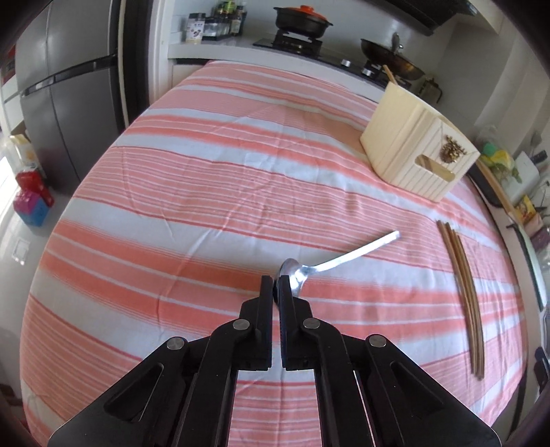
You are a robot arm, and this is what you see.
Say which is nearer to the lens: the spot at pixel (244, 353) or the spot at pixel (128, 276).

the spot at pixel (244, 353)

How far away from the viewer does the spot at pixel (208, 356) sit? Answer in millimetres.

60 mm

From where this photo was taken, how far away is the spot at pixel (350, 267)? Answer in millimetres.

175 mm

What's the camera depth reading for the spot at pixel (226, 312)? Answer in millimetres.

132 mm

